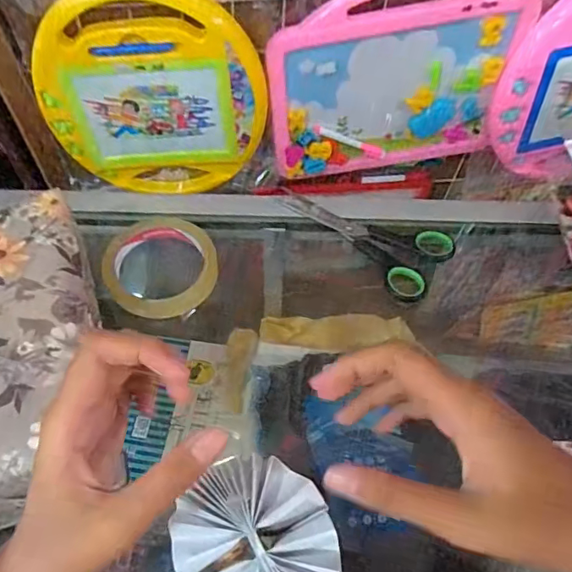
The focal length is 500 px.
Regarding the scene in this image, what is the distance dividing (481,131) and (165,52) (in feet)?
1.393

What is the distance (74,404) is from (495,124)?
0.683 metres

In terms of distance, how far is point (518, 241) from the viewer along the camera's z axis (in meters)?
0.571

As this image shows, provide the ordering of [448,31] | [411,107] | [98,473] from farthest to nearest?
[411,107], [448,31], [98,473]

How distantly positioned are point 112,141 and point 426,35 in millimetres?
405

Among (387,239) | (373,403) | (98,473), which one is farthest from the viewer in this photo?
(387,239)

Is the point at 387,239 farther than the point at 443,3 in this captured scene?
No

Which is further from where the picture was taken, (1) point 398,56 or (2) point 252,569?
(1) point 398,56

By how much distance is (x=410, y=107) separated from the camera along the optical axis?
2.302ft

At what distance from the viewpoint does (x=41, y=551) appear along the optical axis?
188 mm

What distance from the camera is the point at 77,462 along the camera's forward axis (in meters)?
0.191

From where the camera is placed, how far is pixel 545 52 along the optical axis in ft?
2.120

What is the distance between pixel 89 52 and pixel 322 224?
0.357m

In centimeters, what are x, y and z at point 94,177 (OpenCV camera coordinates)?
(-28.3, -15.4, 73.6)

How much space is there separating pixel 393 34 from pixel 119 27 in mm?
311

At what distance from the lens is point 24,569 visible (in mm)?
190

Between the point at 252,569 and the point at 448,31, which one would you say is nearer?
the point at 252,569

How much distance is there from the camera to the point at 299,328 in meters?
0.577

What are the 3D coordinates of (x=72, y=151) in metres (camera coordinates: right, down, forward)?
(-0.298, -0.181, 0.698)

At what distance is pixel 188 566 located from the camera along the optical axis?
0.925 feet

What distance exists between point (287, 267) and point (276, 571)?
0.444m

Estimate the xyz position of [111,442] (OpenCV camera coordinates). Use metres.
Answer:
(-0.087, 0.078, 0.230)

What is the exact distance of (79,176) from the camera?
2.400 ft
